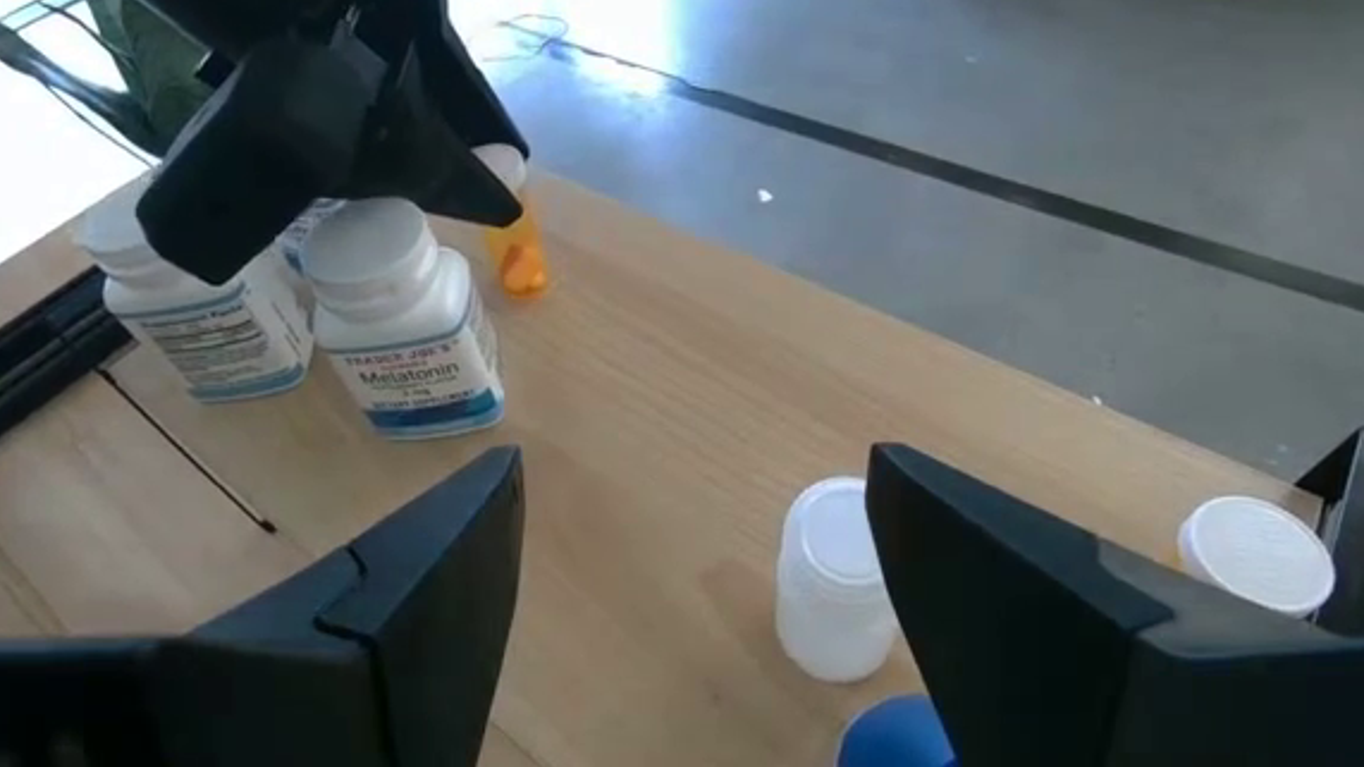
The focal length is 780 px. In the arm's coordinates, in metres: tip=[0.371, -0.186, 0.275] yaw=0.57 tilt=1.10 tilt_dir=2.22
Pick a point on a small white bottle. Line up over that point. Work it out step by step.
Small white bottle: at (839, 627)
Going straight down, the gripper lands at: (750, 745)
Offset right in the picture ≈ 0.024 m
Offset up in the picture ≈ 0.015 m
Picture right, in the arm's axes = (cos(yaw), sin(yaw)) = (cos(0.57), sin(0.57)) = (0.842, 0.540)
Picture up, in the arm's axes = (-sin(yaw), cos(yaw)) = (-0.540, 0.842)
Move = offset right × picture right + offset up × picture up = 0.024 × (0.842, 0.540) + 0.015 × (-0.540, 0.842) = (0.012, 0.026) m
Goal = tip + move = (0.371, -0.186) + (0.012, 0.026) = (0.383, -0.160) m
Length of the move = √(0.012² + 0.026²) = 0.029 m
Lined up to begin with (within 0.02 m)? 0.029 ≥ 0.02, so no
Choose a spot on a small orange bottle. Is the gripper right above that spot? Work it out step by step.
Small orange bottle: at (514, 242)
Going straight down, the gripper lands at: (750, 745)
Offset right in the picture ≈ -0.076 m
Offset up in the picture ≈ 0.182 m
Picture right, in the arm's axes = (cos(yaw), sin(yaw)) = (cos(0.57), sin(0.57)) = (0.842, 0.540)
Picture up, in the arm's axes = (-sin(yaw), cos(yaw)) = (-0.540, 0.842)
Move = offset right × picture right + offset up × picture up = -0.076 × (0.842, 0.540) + 0.182 × (-0.540, 0.842) = (-0.162, 0.112) m
Goal = tip + move = (0.371, -0.186) + (-0.162, 0.112) = (0.209, -0.074) m
Length of the move = √((-0.162)² + 0.112²) = 0.197 m
Lined up (within 0.02 m)? 0.197 ≥ 0.02, so no
